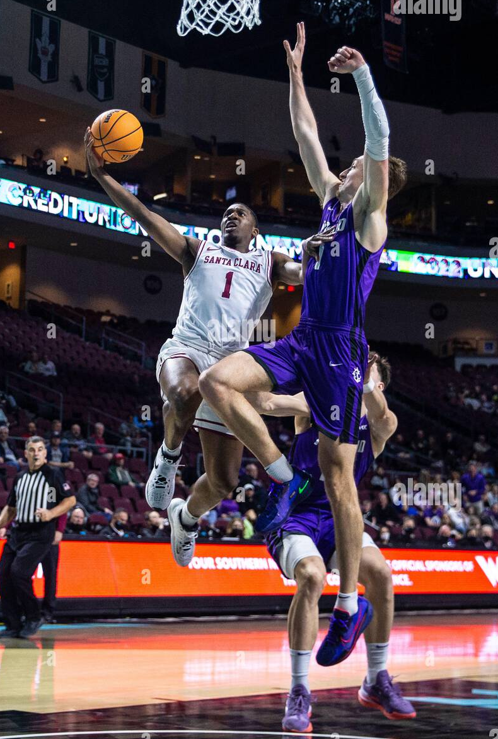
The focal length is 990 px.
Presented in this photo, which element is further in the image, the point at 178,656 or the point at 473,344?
the point at 473,344

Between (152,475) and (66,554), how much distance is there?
764 centimetres

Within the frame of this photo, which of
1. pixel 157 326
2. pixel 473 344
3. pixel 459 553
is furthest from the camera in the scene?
pixel 473 344

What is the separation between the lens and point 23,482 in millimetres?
11273

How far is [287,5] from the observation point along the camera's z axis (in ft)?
79.4

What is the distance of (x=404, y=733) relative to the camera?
5.40 meters

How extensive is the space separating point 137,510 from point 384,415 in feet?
38.1

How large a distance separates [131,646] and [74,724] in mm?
5238

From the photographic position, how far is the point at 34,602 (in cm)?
1110

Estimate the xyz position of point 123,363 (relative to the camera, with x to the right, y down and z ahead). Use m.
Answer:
(-3.42, -0.16, 27.02)

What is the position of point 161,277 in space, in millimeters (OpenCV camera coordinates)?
(-3176, -3325, 35699)

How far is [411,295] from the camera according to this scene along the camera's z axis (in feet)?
130

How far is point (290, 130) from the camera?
3469cm

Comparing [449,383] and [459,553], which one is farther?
[449,383]

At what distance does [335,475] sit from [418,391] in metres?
27.5

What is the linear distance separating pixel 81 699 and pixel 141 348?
22.9 metres

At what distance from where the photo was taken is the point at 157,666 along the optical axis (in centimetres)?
906

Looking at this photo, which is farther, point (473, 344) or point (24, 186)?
point (473, 344)

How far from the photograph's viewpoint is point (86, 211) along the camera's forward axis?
29331mm

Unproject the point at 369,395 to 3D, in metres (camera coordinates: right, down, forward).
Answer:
(0.75, 0.17, 6.23)

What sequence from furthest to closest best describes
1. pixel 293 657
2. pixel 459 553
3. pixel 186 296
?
pixel 459 553 > pixel 186 296 > pixel 293 657

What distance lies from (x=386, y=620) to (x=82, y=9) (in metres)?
28.5

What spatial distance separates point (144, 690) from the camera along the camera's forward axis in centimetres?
748
